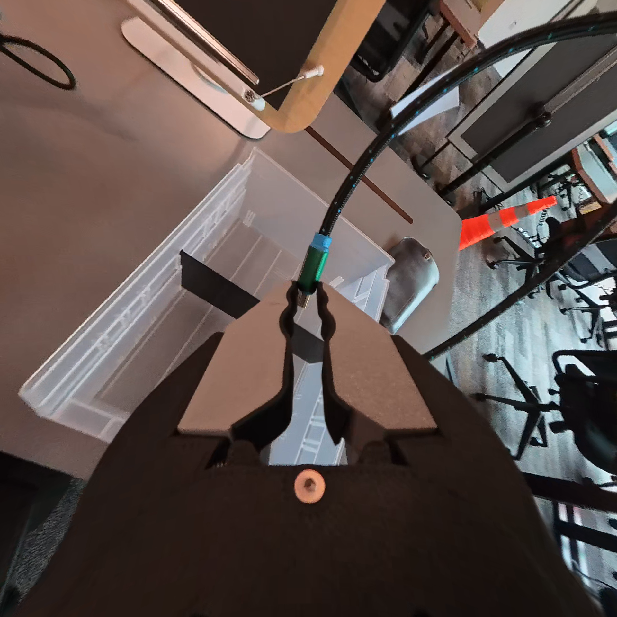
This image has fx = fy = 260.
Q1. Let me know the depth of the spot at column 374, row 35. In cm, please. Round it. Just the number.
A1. 139

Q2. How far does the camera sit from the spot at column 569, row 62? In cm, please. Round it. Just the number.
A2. 52

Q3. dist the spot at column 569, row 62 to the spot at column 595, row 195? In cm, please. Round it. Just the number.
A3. 211

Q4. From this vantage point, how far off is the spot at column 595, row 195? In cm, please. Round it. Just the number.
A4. 189

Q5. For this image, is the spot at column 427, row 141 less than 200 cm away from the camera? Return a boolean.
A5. False

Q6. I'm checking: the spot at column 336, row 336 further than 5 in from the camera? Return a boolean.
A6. False

